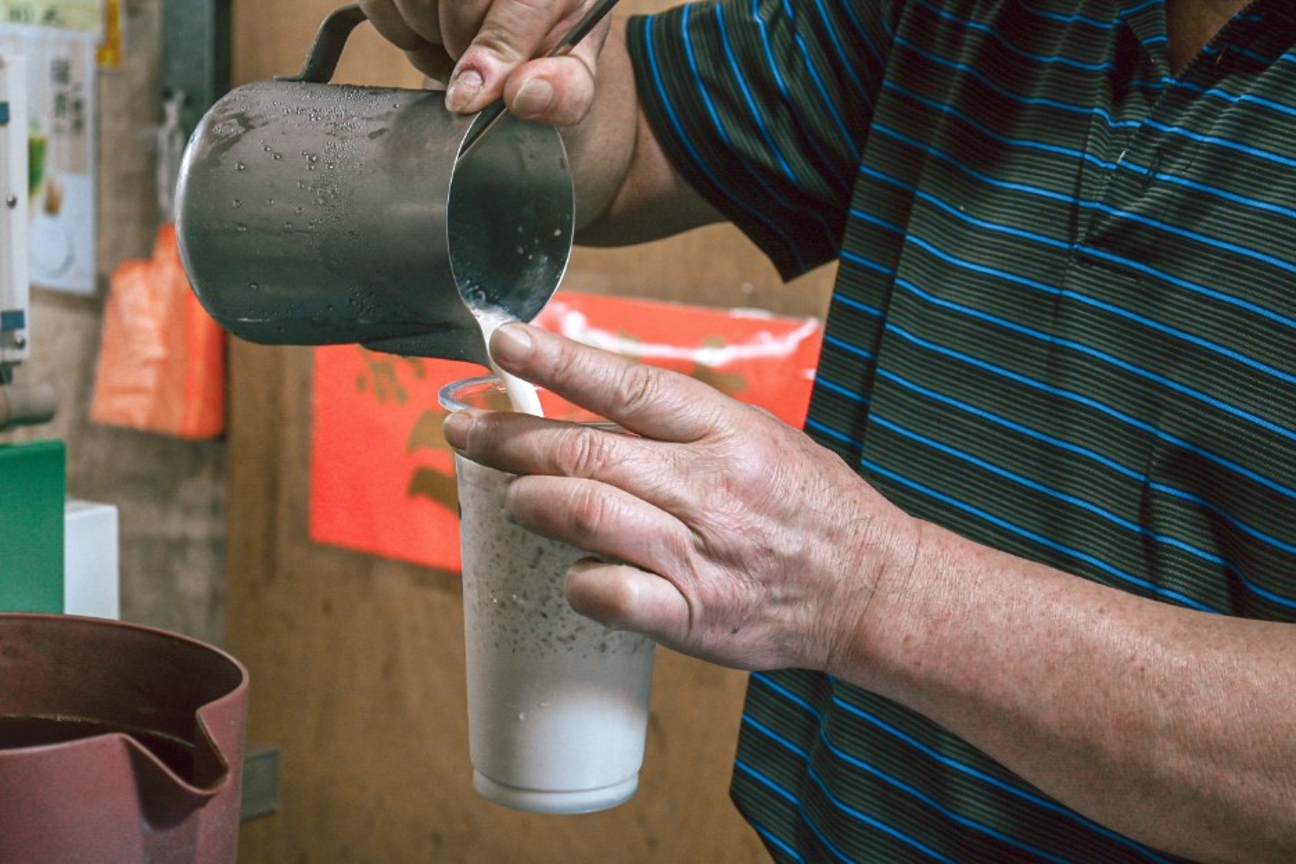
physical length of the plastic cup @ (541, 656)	0.170 m
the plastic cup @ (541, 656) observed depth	0.777 m
